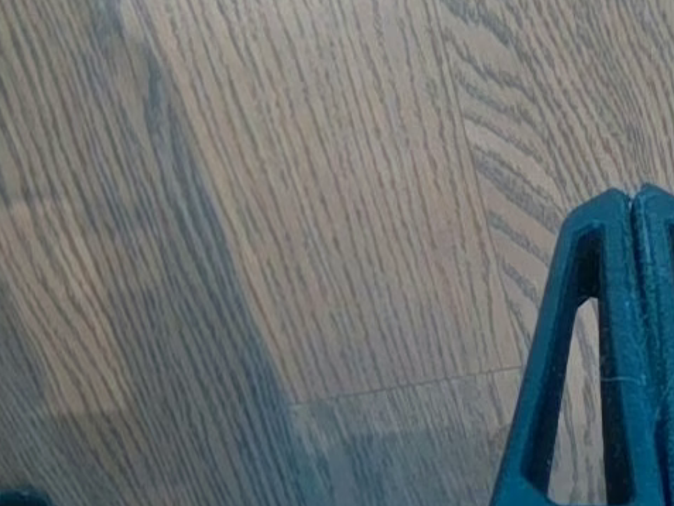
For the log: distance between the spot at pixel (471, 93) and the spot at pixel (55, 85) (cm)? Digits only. 18
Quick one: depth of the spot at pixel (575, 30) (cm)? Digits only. 38
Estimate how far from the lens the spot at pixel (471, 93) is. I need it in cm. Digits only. 40
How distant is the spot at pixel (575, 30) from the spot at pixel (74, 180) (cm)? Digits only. 24
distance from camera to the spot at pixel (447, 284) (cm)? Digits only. 44
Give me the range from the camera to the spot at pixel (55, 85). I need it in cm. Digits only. 45
